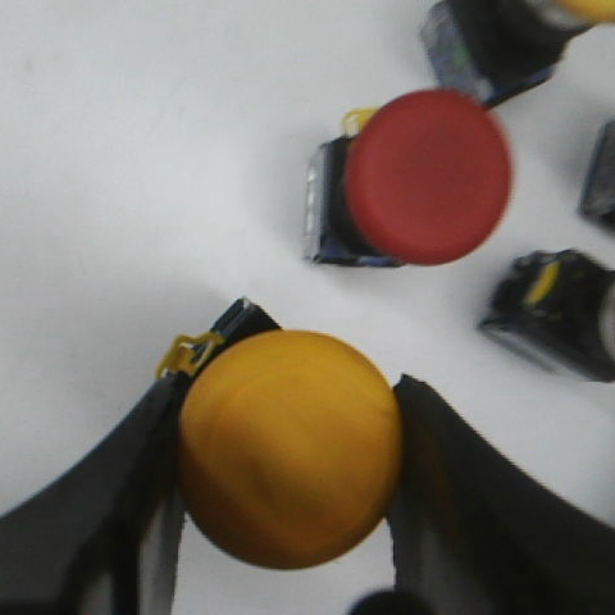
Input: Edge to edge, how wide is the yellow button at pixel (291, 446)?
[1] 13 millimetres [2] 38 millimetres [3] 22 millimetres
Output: 2
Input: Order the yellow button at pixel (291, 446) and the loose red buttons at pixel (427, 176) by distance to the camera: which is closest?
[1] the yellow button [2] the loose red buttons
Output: 1
